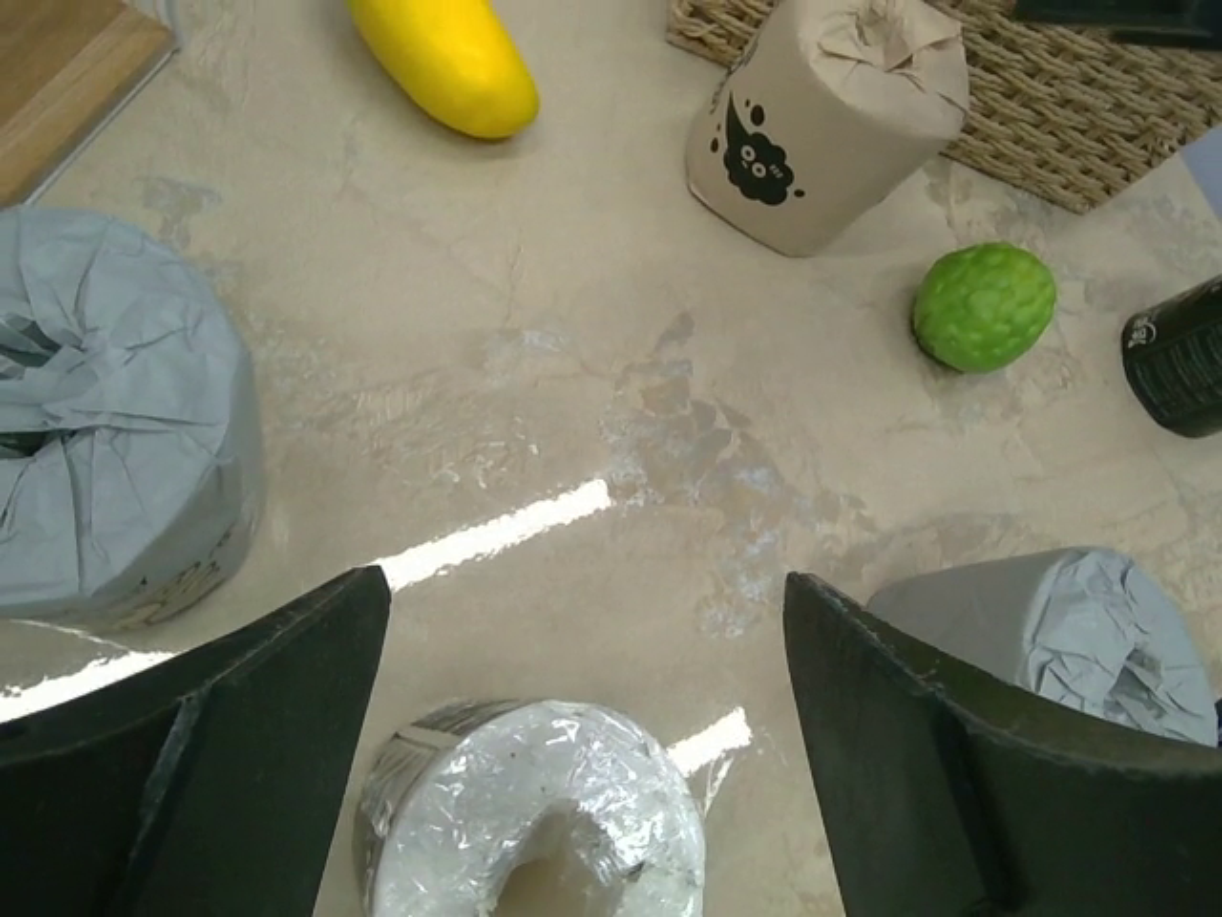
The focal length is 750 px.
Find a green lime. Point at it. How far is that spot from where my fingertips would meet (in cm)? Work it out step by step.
Where the fingertips would meet: pixel (582, 587), depth ≈ 14.8 cm
Green lime: pixel (986, 300), depth ≈ 40.9 cm
Ahead = object depth - fingertip depth = 40.9 - 14.8 = 26.1 cm
Right of the fingertips ≈ 20.9 cm
Down from the fingertips ≈ -11.5 cm
Distance = √(ahead² + right² + down²) = √(26.1² + 20.9² + (-11.5)²) = 35.4 cm
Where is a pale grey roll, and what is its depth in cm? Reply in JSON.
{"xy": [128, 405], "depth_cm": 19.0}
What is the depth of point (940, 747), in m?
0.076
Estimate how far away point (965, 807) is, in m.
0.071
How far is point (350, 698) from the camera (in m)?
0.128
